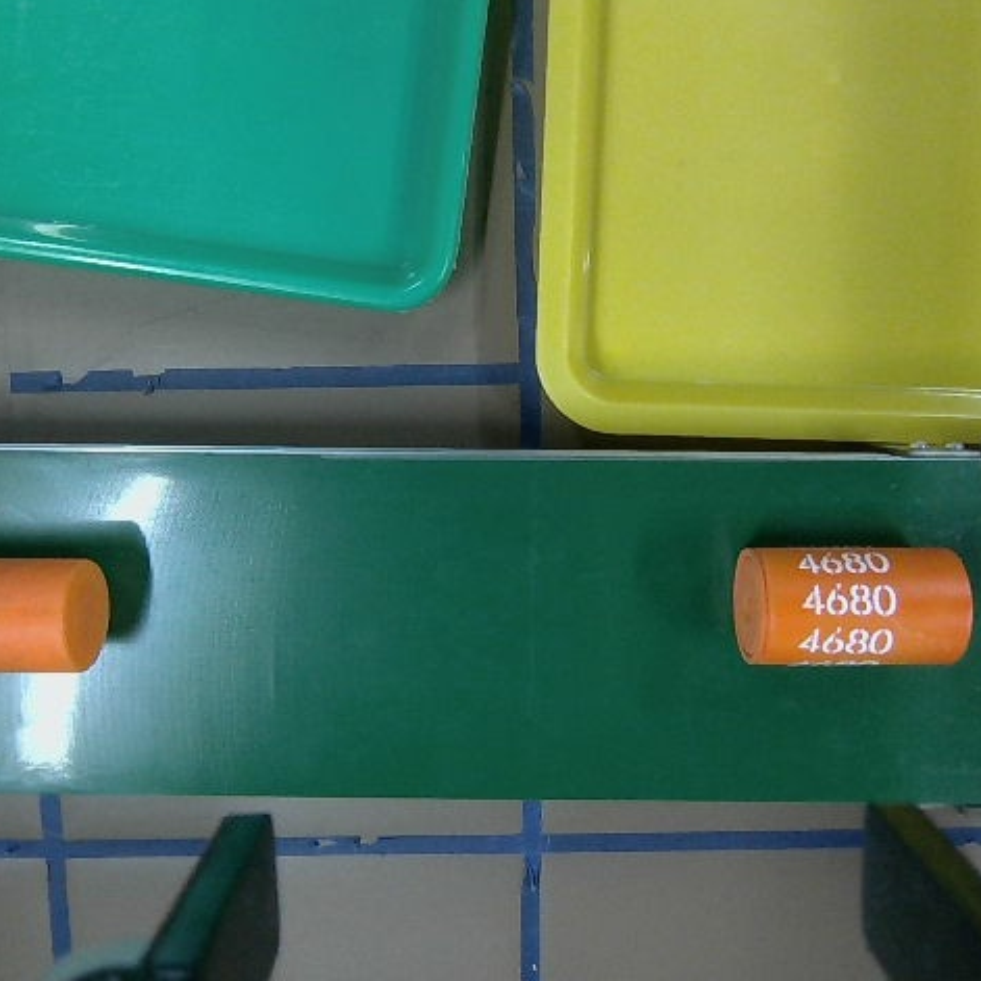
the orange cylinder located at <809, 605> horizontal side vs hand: Right.
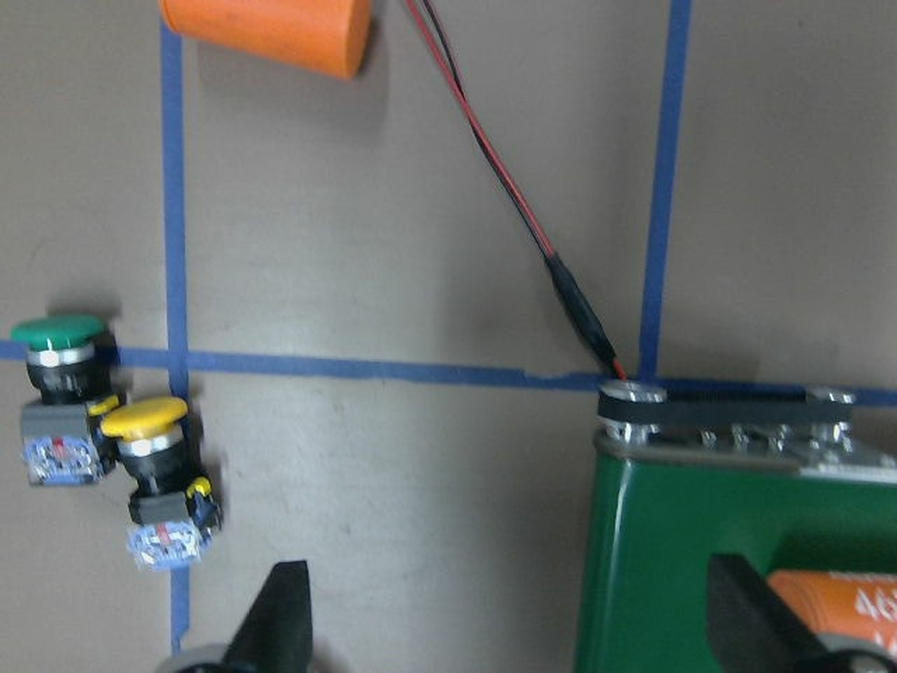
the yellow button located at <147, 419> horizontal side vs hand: Left.
